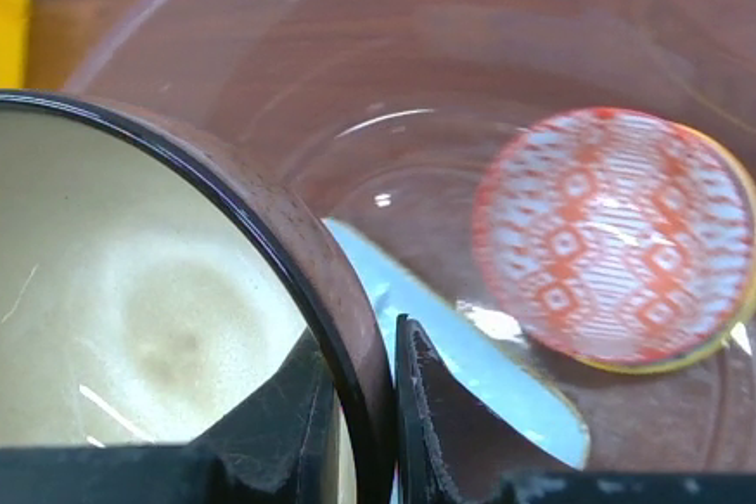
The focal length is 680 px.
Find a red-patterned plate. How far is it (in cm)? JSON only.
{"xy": [618, 238], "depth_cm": 31.3}
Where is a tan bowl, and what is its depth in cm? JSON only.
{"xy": [66, 293], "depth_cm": 17.5}
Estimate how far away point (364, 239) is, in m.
0.405
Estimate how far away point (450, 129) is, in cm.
42.8
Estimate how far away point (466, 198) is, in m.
0.417
